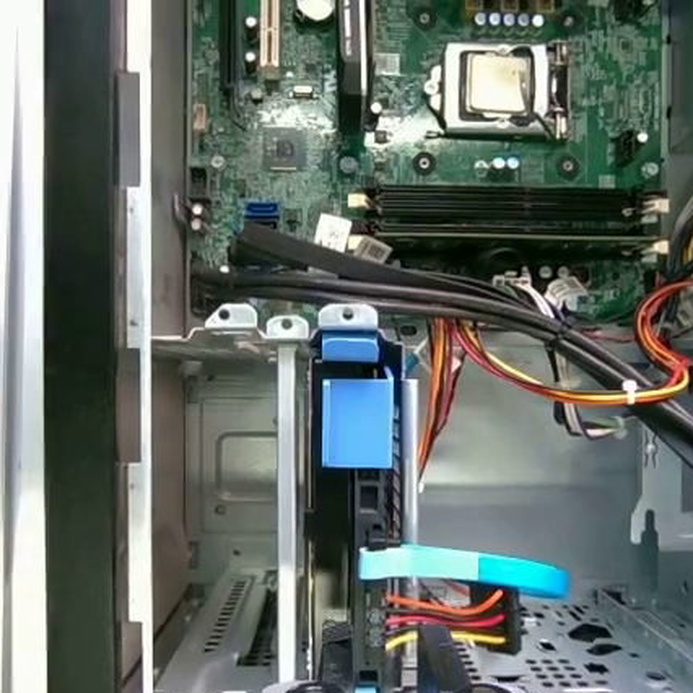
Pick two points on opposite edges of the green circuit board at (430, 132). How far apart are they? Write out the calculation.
Physical span ≈ 24.5 cm
Endpoints: (192, 132), (661, 132)
Span in pixels = 661 - 192 = 469 px
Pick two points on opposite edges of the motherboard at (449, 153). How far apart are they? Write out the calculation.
Physical span ≈ 24.5 cm
Endpoints: (190, 149), (660, 157)
Span in pixels = √((660 - 190)² + (157 - 149)²) = 470 px
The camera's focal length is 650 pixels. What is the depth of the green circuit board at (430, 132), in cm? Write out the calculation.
Distance = focal length × physical span / span in pixels = 650 × 24.5 / 469 = 34.0 cm
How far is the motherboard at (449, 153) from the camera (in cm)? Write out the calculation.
Distance = focal length × physical span / span in pixels = 650 × 24.5 / 470 = 33.9 cm
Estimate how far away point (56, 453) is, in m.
0.171
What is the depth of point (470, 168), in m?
0.332
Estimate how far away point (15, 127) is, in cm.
34.3
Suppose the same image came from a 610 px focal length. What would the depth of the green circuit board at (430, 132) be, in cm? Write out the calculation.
Distance = focal length × physical span / span in pixels = 610 × 24.5 / 469 = 31.9 cm
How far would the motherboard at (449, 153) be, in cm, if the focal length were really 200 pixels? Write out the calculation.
Distance = focal length × physical span / span in pixels = 200 × 24.5 / 470 = 10.4 cm
